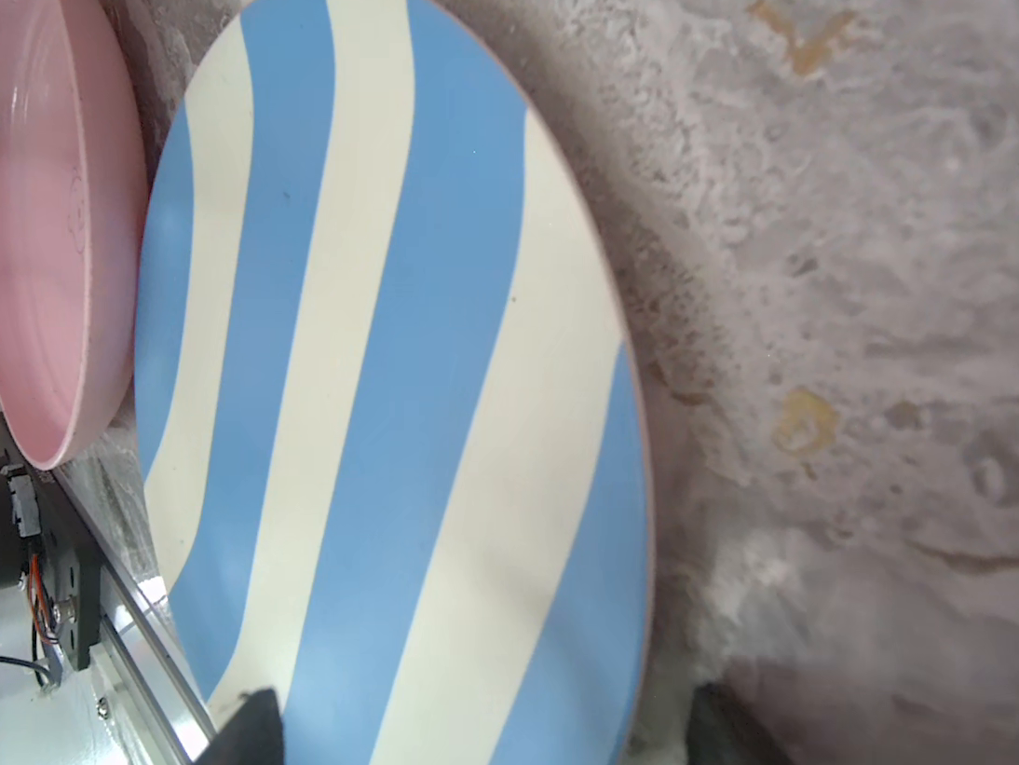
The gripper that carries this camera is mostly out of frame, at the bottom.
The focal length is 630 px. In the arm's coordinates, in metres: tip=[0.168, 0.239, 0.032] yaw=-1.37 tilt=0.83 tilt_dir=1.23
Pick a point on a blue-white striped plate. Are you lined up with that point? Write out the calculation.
Blue-white striped plate: at (395, 439)
Where the gripper would land, going straight down: (553, 679)
Gap right in the picture: about -0.044 m
Gap up in the picture: about 0.033 m
Picture right, in the arm's axes = (cos(yaw), sin(yaw)) = (cos(-1.37), sin(-1.37)) = (0.199, -0.980)
Picture up, in the arm's axes = (-sin(yaw), cos(yaw)) = (0.980, 0.199)
Move = gap right * picture right + gap up * picture up = -0.044 * (0.199, -0.980) + 0.033 * (0.980, 0.199) = (0.024, 0.050) m
Target = tip + move = (0.168, 0.239) + (0.024, 0.050) = (0.192, 0.289) m
Distance to move = sqrt(0.024^2 + 0.050^2) = 0.055 m
Lined up (within 0.02 m)? 0.055 >= 0.02, so no
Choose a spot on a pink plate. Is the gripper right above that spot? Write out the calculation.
Pink plate: at (60, 179)
Where the gripper would land, going straight down: (553, 679)
Gap right in the picture: about -0.286 m
Gap up in the picture: about 0.116 m
Picture right, in the arm's axes = (cos(yaw), sin(yaw)) = (cos(-1.37), sin(-1.37)) = (0.199, -0.980)
Picture up, in the arm's axes = (-sin(yaw), cos(yaw)) = (0.980, 0.199)
Move = gap right * picture right + gap up * picture up = -0.286 * (0.199, -0.980) + 0.116 * (0.980, 0.199) = (0.057, 0.303) m
Target = tip + move = (0.168, 0.239) + (0.057, 0.303) = (0.225, 0.542) m
Distance to move = sqrt(0.057^2 + 0.303^2) = 0.308 m
Lined up (within 0.02 m)? 0.308 >= 0.02, so no
